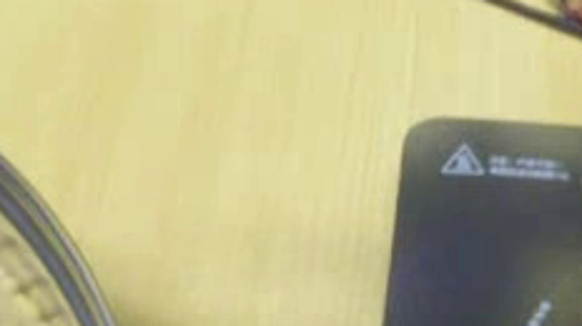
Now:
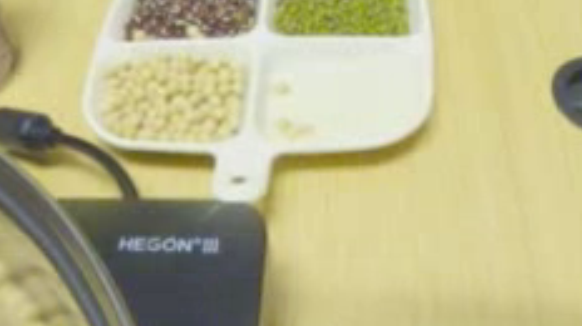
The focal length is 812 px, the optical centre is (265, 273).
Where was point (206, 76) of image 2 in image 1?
out of view
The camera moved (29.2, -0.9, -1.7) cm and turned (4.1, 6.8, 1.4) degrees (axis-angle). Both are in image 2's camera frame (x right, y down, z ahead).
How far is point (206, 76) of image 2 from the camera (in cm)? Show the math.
Same point in image 1: out of view, so can't triangulate
Depth: about 35.8 cm
